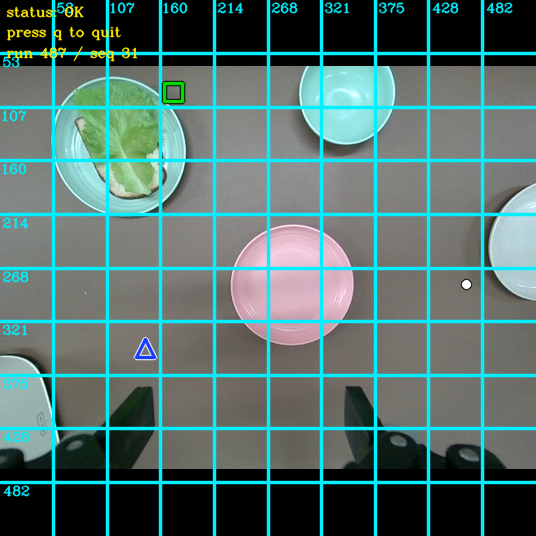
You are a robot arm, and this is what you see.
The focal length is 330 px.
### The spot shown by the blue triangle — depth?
0.560 m.

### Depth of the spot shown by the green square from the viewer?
0.496 m.

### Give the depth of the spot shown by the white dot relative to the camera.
0.548 m.

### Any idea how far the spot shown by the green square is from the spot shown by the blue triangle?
0.418 m.

